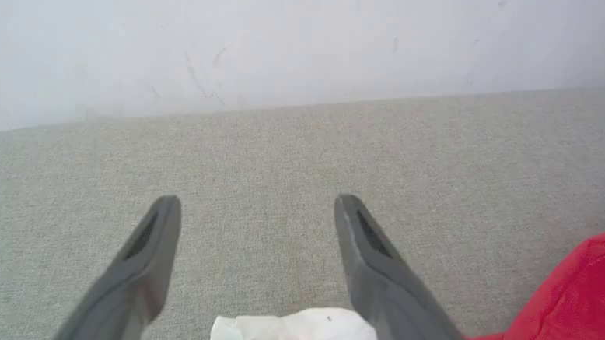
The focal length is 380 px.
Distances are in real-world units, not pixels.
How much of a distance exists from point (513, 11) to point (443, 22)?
86 millimetres

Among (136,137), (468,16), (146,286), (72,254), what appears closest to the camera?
(146,286)

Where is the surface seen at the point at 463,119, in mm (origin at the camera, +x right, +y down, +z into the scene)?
(151, -47, 372)

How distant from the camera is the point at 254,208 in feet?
0.910

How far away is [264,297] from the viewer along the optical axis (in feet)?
0.734

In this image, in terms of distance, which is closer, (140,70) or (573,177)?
(573,177)

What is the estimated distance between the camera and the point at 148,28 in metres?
0.450

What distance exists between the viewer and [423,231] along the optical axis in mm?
261

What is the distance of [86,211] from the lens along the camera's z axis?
0.924 ft

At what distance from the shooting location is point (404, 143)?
340 millimetres

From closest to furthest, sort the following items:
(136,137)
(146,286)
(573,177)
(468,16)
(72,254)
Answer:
(146,286) < (72,254) < (573,177) < (136,137) < (468,16)

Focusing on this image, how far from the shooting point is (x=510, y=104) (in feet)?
1.294

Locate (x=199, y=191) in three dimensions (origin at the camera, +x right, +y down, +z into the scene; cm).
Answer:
(-8.0, 1.7, 29.4)

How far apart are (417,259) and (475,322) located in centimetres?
4.5

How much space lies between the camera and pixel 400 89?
545 mm

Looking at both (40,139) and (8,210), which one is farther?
(40,139)

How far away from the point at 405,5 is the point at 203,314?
0.411 meters

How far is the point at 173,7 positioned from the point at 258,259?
338 mm

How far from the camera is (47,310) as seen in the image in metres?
0.221

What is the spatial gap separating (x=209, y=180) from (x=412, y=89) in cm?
35.5

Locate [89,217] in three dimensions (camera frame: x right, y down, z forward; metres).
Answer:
(-0.158, 0.036, 0.276)

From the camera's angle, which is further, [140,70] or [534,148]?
[140,70]
